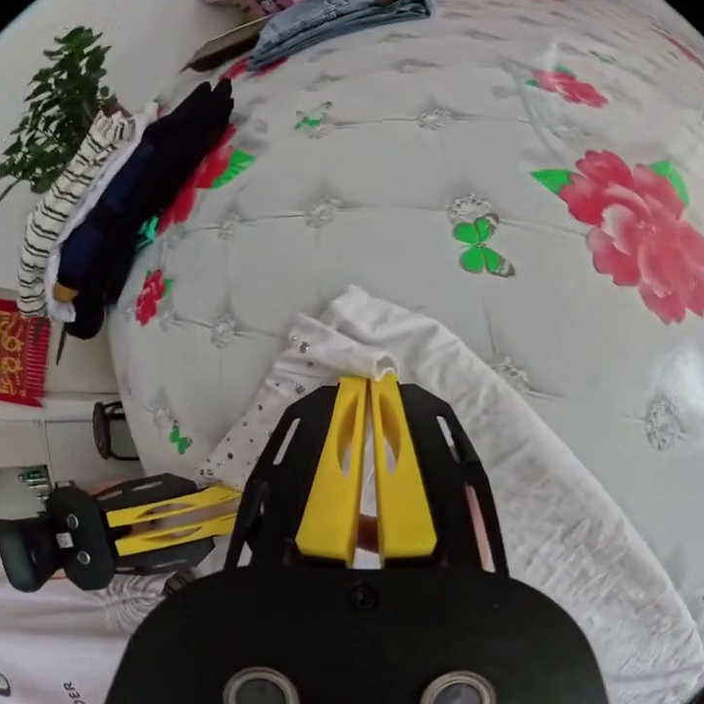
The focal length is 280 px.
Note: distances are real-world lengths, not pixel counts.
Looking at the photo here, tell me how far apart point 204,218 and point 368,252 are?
0.288 metres

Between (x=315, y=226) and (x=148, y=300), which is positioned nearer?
(x=315, y=226)

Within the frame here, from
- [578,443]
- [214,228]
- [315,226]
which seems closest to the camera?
[578,443]

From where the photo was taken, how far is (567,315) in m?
0.169

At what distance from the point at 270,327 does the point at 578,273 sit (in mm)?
281

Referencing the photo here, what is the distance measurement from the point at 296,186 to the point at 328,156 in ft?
0.172

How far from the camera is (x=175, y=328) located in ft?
1.133

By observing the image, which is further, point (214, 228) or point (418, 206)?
point (214, 228)

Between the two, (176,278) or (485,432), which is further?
(176,278)

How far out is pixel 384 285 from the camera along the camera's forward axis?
0.230 metres

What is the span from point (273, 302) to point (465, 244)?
0.620ft

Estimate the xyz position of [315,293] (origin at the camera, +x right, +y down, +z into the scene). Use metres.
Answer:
(-0.034, -0.055, 0.256)

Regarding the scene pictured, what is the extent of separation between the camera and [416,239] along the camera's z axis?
0.225m

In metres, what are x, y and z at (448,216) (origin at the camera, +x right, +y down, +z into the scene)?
(0.083, -0.119, 0.217)

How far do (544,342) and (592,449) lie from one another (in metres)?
0.087

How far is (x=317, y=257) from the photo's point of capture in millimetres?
262

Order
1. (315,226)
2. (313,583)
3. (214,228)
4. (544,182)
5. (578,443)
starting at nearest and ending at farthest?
(313,583), (578,443), (544,182), (315,226), (214,228)

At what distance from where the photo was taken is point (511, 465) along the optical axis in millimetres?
167

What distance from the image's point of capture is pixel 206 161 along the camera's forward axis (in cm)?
39.7

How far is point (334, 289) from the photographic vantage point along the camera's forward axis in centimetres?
24.8

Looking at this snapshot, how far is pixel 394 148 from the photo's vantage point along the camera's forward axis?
0.819ft

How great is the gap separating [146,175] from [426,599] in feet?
1.933

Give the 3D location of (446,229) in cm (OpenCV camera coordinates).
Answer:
(7.9, -10.5, 21.6)
